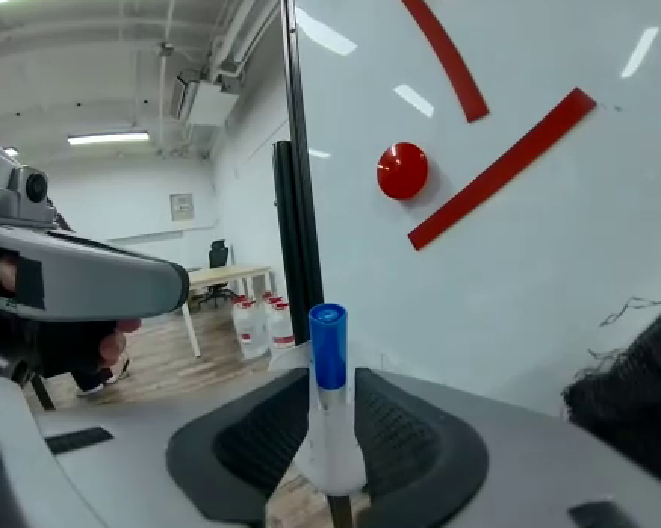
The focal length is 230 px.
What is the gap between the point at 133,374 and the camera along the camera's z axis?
184.2 cm

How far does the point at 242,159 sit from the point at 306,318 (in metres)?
3.265

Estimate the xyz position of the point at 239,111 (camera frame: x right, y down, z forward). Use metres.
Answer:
(-1.283, -2.155, 2.727)

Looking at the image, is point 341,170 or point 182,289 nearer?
point 182,289

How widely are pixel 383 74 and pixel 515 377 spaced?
0.176 meters

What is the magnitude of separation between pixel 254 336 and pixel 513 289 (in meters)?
2.184

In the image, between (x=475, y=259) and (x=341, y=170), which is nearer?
(x=475, y=259)

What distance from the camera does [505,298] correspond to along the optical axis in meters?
0.087

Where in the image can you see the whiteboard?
(598,267)

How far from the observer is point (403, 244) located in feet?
0.409

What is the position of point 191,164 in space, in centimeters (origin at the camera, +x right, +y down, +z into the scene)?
(-282.2, -201.1, 397.1)

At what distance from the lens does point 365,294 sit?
15.3 cm

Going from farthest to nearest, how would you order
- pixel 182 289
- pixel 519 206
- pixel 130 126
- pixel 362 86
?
pixel 130 126
pixel 362 86
pixel 182 289
pixel 519 206

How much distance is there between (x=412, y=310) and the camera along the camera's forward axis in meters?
0.126

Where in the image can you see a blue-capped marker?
(327, 392)

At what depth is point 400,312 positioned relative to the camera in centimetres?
13.3

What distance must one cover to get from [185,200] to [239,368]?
3.690 meters

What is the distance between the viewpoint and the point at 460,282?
102mm

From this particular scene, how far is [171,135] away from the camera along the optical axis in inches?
126.89
